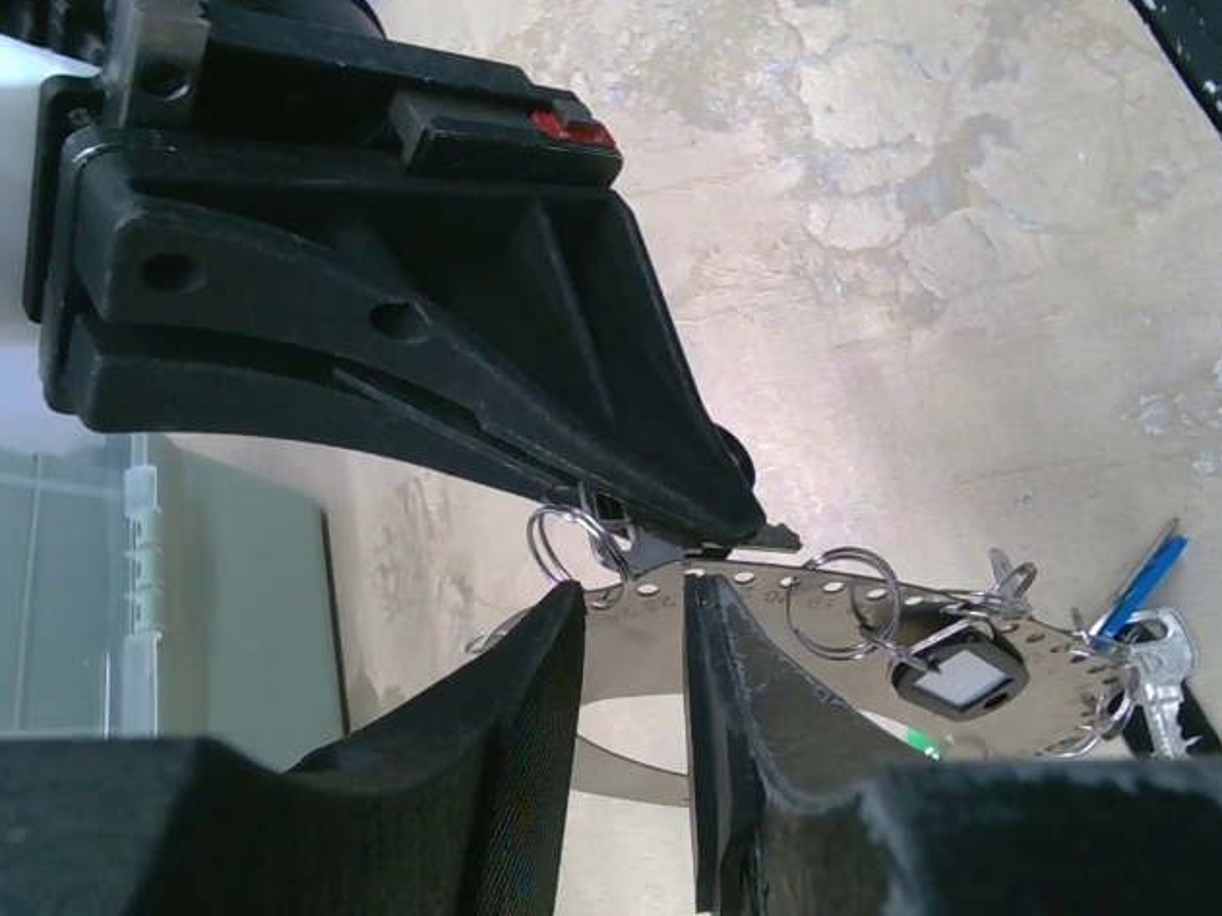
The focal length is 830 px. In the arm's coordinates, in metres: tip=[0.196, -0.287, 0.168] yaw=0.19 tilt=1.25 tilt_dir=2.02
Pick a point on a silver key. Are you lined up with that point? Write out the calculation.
Silver key: pixel (1162, 655)
Where the gripper would land if lowered vertically: (953, 658)
Offset right in the image ≈ 0.061 m
Offset up in the image ≈ -0.002 m
Image right, in the arm's axes = (cos(yaw), sin(yaw)) = (cos(0.19), sin(0.19)) = (0.982, 0.189)
Image up, in the arm's axes = (-sin(yaw), cos(yaw)) = (-0.189, 0.982)
Move = offset right * image right + offset up * image up = 0.061 * (0.982, 0.189) + (-0.002) * (-0.189, 0.982) = (0.060, 0.010) m
New position = tip + move = (0.196, -0.287) + (0.060, 0.010) = (0.256, -0.277) m
Distance to move = sqrt(0.060^2 + 0.010^2) = 0.061 m
Lined up (within 0.02 m)? 0.061 >= 0.02, so no
